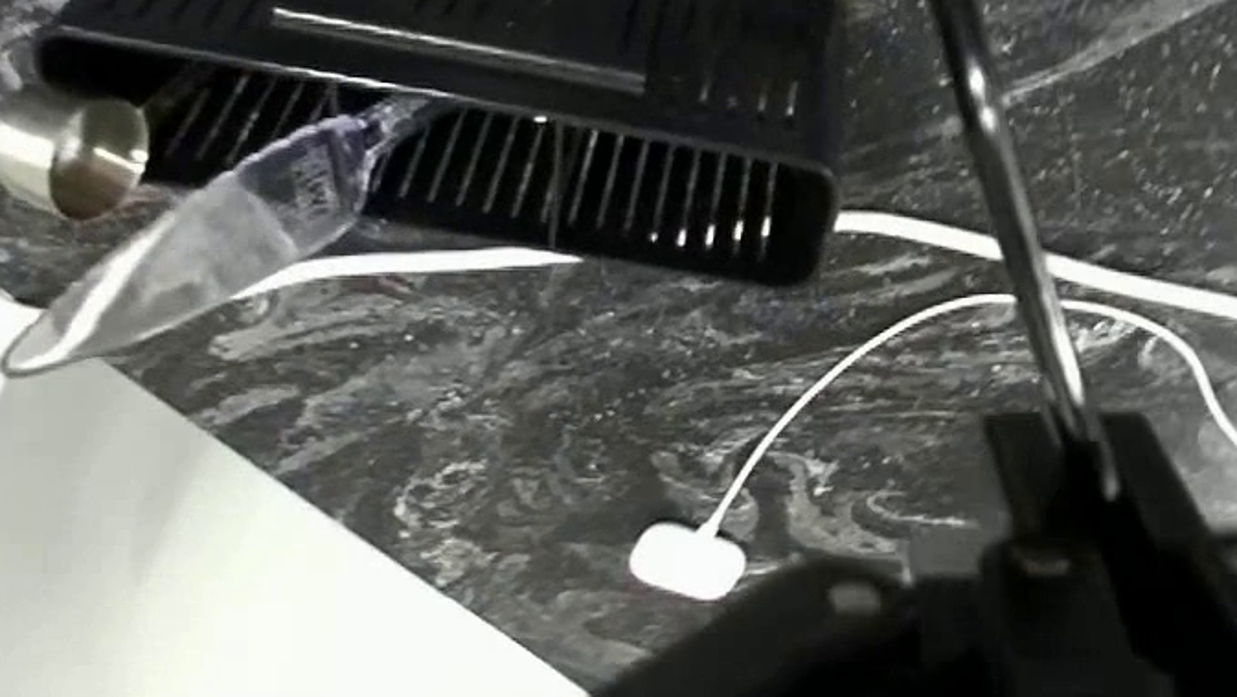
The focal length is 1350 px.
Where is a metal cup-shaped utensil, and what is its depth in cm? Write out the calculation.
Position in the image: (67, 151)
Edge pixels: (57, 215), (81, 98)
Size in pixels = sqrt((81 - 57)^2 + (215 - 98)^2) = 119 px
True size: about 3.8 cm
Depth = focal length * true size / size in pixels = 1350 * 3.8 / 119 = 43.1 cm
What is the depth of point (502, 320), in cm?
67.0
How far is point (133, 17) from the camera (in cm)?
43.0
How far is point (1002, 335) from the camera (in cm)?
66.6
